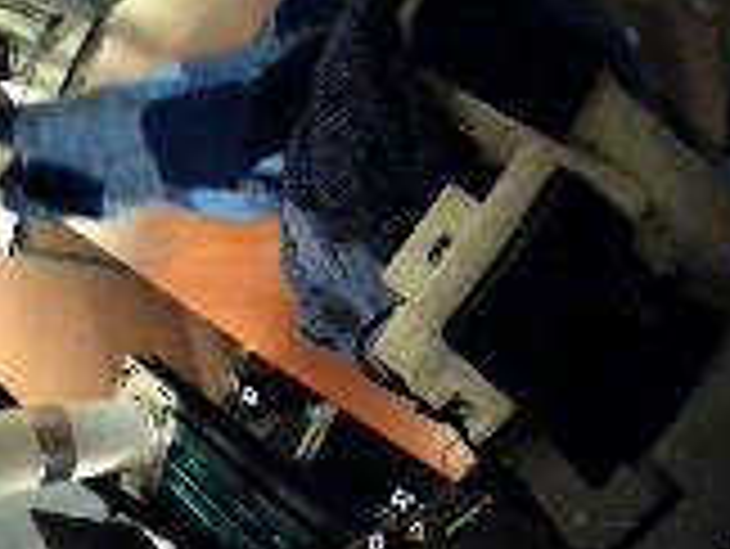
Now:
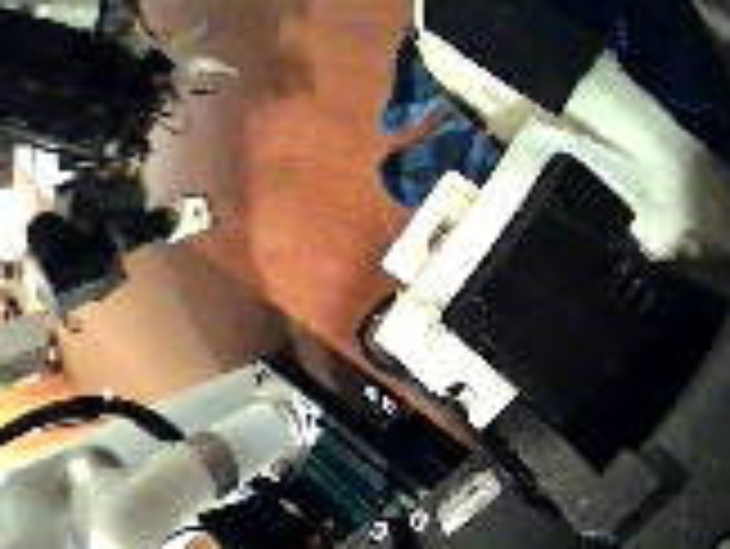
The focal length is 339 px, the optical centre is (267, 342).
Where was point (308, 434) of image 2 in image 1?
[165, 431]
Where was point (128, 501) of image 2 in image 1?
out of view
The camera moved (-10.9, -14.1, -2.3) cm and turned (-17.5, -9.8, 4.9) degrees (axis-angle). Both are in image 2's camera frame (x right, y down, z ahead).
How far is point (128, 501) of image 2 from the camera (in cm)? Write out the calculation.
Match in image 1: out of view, so can't triangulate
Estimated depth: about 33.5 cm
